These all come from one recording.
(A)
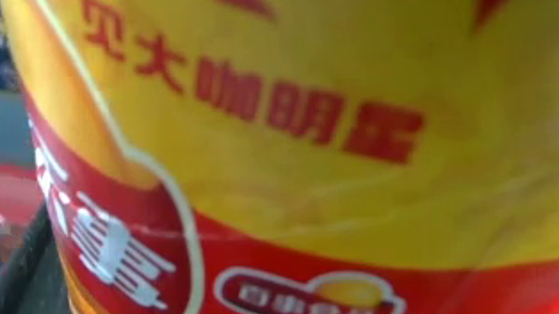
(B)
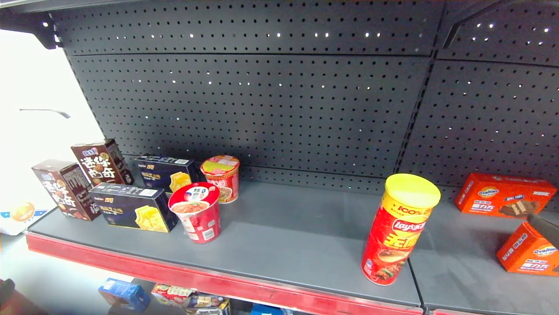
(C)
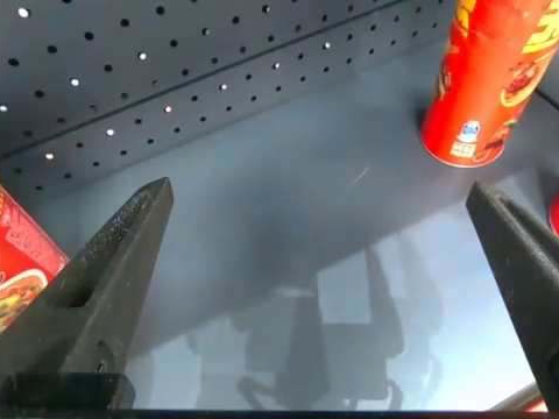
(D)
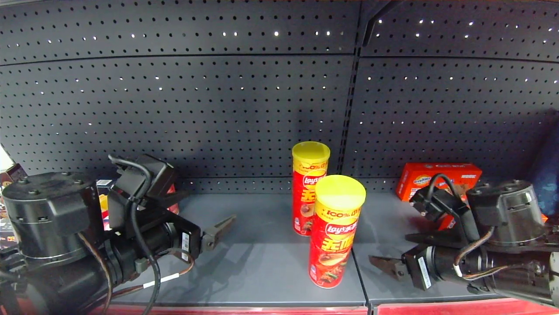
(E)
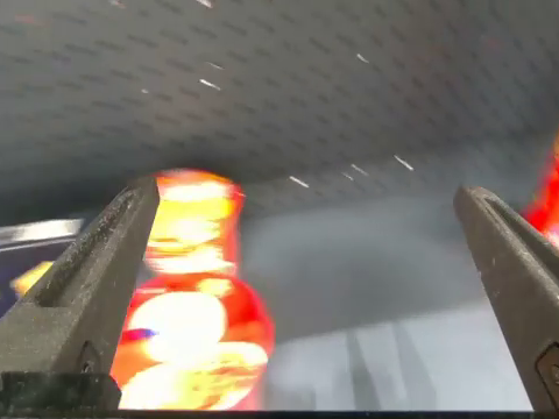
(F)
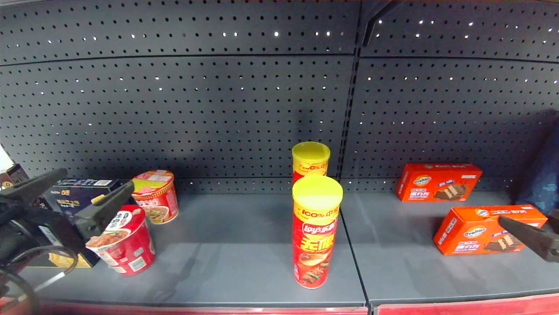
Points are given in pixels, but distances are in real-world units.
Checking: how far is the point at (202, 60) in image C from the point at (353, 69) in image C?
151 mm
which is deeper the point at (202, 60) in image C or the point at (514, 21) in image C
the point at (202, 60) in image C
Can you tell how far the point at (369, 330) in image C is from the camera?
241 mm
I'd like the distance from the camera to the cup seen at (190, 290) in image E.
246 mm
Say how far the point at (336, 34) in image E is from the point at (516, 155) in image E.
290 mm
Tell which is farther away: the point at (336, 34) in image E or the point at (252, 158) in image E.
the point at (252, 158) in image E
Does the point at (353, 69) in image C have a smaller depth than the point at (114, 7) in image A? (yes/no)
no
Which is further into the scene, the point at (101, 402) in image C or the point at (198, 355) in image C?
the point at (198, 355) in image C
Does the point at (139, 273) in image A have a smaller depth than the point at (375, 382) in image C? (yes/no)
yes
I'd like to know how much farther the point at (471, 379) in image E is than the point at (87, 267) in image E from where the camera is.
217 mm
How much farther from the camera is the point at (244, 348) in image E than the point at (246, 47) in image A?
175 mm
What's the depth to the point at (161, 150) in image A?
44 mm
